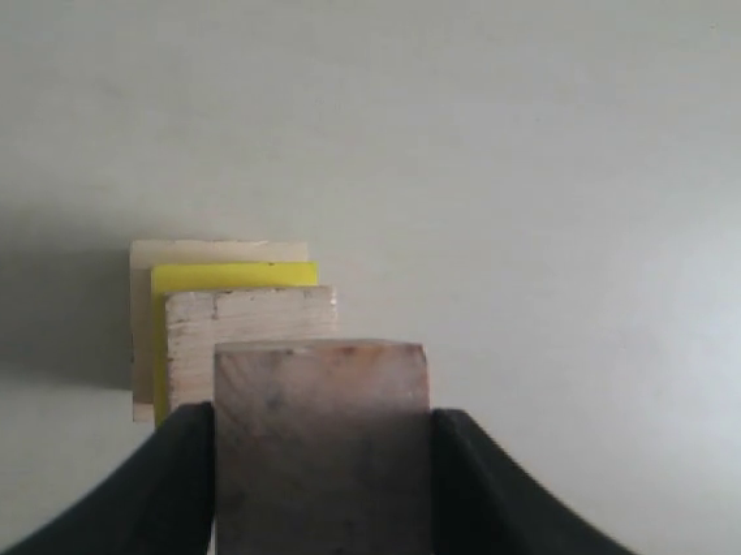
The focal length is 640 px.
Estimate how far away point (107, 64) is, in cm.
35.1
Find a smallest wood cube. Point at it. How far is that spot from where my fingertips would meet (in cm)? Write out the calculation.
Where the fingertips would meet: at (330, 454), depth ≈ 12.0 cm
Smallest wood cube: at (322, 442), depth ≈ 10.0 cm
Ahead = object depth − fingertip depth = 10.0 − 12.0 = -2.0 cm
Right of the fingertips ≈ -0.2 cm
Down from the fingertips ≈ -0.7 cm
Straight-line distance = √(ahead² + right² + down²) = √((-2.0)² + (-0.2)² + (-0.7)²) = 2.1 cm
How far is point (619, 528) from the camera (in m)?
0.434
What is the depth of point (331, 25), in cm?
38.4
